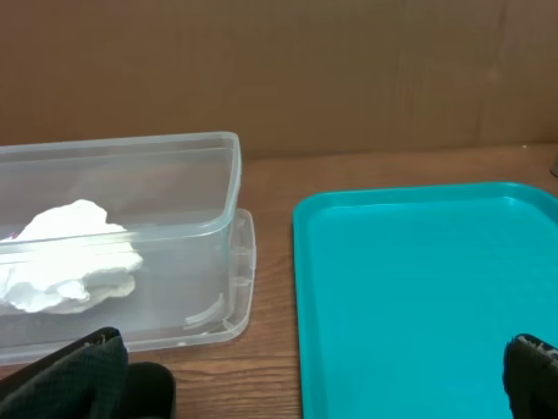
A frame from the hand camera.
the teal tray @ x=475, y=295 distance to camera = 0.331 m.
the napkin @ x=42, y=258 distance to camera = 0.276 m.
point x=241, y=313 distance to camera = 0.333 m.
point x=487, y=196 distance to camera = 0.464 m.
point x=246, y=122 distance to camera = 0.593 m.
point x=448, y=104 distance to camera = 0.576 m.
